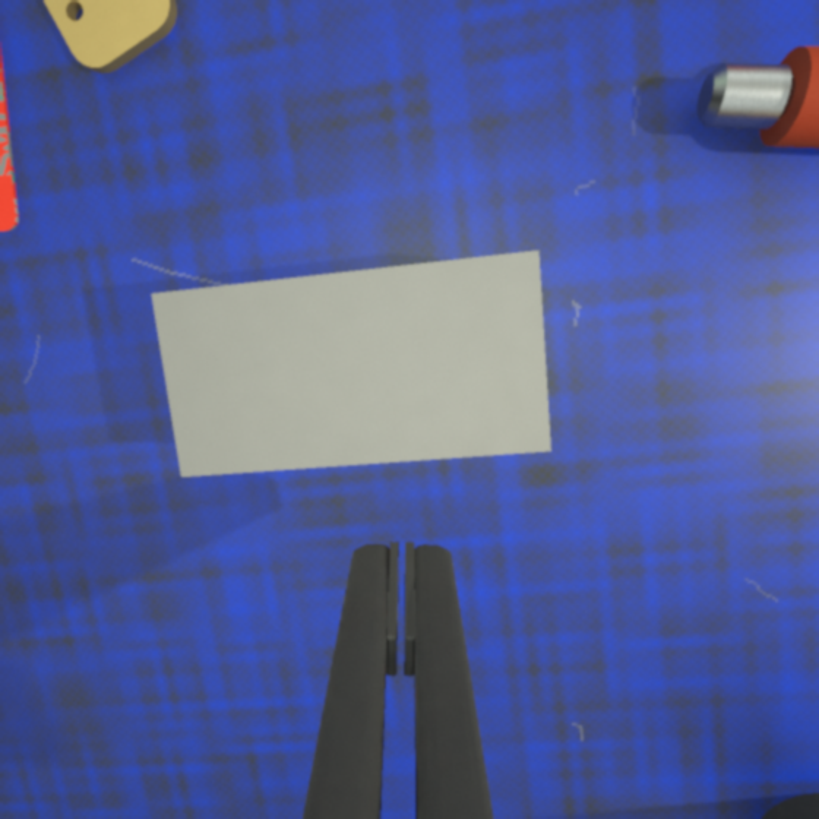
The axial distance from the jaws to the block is 2 cm.
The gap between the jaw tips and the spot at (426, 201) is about 8 cm.
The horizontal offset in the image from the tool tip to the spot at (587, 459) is 4 cm to the right.
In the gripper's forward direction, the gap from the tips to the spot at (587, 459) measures 3 cm.
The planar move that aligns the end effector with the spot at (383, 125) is 0 cm to the left and 6 cm up.
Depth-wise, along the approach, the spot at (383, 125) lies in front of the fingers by 7 cm.
